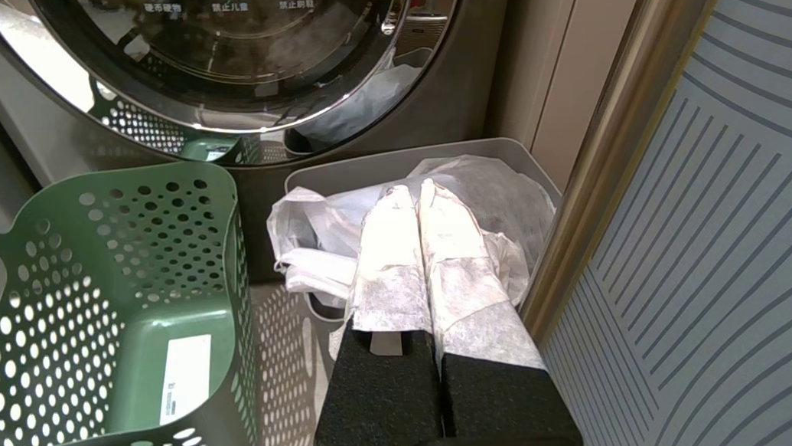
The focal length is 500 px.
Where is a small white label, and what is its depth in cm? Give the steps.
Location: (187, 350)
Opposite edges: (164, 379), (209, 380)
Apparent size = sqrt((209 - 164)**2 + (380 - 379)**2) = 45 px
Physical size ~ 7.4 cm
Depth = focal length * physical size / apparent size = 500 * 7.4 / 45 = 82.2 cm
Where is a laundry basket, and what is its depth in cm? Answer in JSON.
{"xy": [116, 342], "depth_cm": 79.5}
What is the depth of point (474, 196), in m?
0.618
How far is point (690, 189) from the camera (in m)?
0.292
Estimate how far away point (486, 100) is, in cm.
71.5
